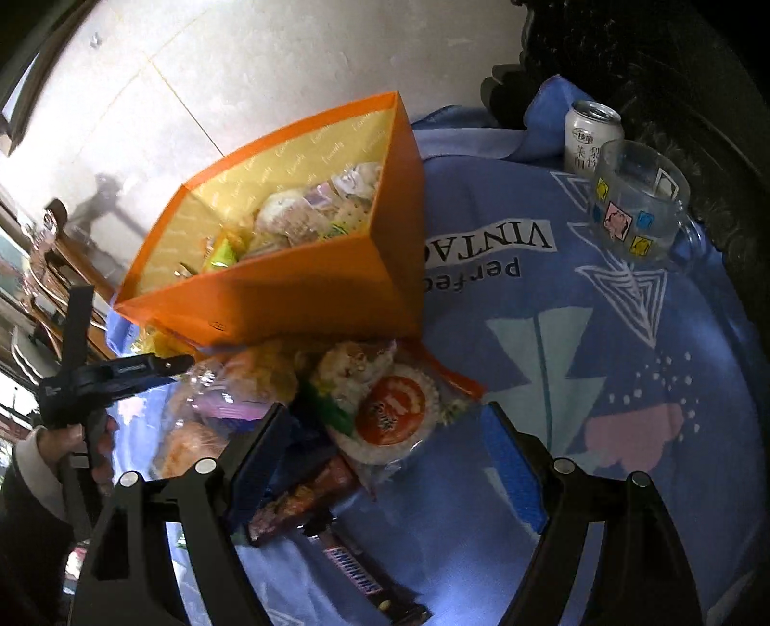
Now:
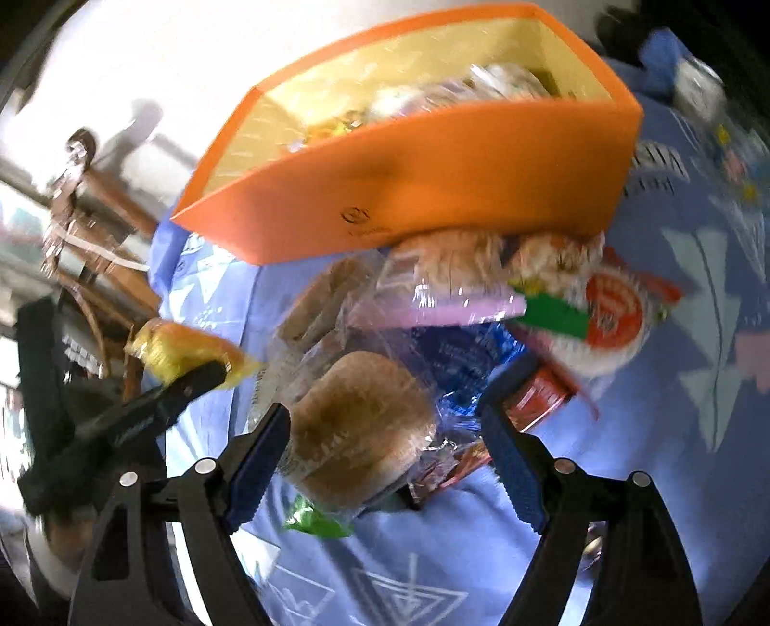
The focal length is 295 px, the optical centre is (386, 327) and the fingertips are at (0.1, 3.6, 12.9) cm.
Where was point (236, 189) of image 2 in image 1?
[152, 298]
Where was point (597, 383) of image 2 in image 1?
[380, 470]
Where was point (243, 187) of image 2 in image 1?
[156, 298]
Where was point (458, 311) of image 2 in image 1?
[243, 413]
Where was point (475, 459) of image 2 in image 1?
[286, 514]
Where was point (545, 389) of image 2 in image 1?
[336, 471]
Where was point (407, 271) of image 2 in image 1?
[228, 377]
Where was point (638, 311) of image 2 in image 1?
[422, 409]
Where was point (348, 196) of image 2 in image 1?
[214, 314]
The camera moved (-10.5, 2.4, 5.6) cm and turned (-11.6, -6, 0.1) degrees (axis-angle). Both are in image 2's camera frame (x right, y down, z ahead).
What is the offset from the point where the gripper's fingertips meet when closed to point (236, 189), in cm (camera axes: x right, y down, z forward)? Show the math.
Same point in image 1: (152, 298)
Lens distortion: too large to triangulate
Depth ≈ 16.0 cm
Right of the camera ≈ -9.9 cm
Down from the camera ≈ -9.1 cm
From the fingertips = (right, down, depth) − fingertips = (-9.9, -9.1, 16.0) − (0.1, 3.6, 12.9) = (-10.0, -12.7, 3.1) cm
Between the fingers? no
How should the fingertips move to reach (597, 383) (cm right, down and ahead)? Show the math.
Same point in image 1: (380, 470)
Lens distortion: too large to triangulate
Depth ≈ 13.3 cm
Right of the camera ≈ 11.9 cm
Down from the camera ≈ 3.2 cm
From the fingertips = (right, down, depth) − fingertips = (11.9, 3.2, 13.3) − (0.1, 3.6, 12.9) = (11.8, -0.4, 0.4) cm
Between the fingers? no
